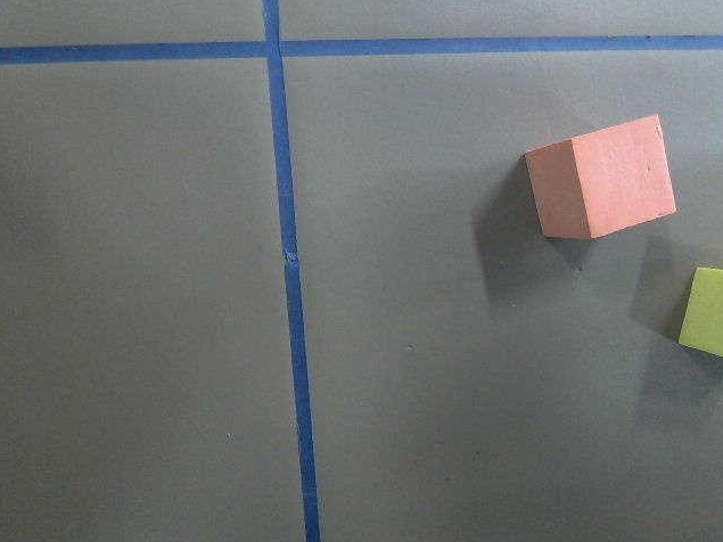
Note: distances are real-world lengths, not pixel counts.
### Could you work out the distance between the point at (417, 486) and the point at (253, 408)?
About 129 mm, straight-line.

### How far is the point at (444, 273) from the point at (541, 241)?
Just about 74 mm.

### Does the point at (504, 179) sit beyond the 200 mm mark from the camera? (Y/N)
Y

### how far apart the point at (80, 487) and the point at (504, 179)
Close to 344 mm.

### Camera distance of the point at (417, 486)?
374 mm, roughly.

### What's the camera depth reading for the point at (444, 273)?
363 mm.

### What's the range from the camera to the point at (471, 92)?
Around 354 mm.

